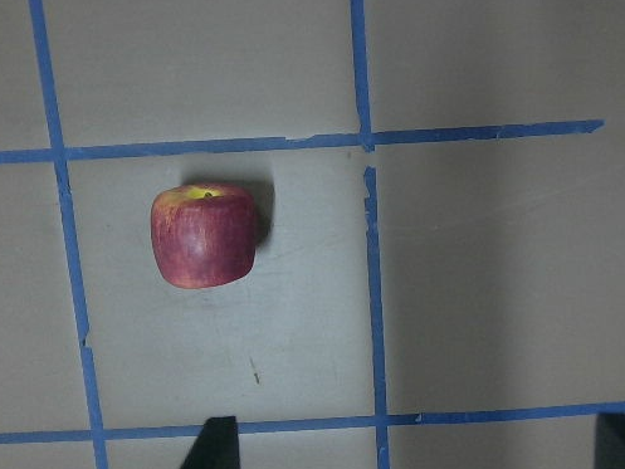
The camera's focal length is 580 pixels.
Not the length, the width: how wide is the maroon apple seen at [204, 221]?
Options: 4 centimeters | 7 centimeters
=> 7 centimeters
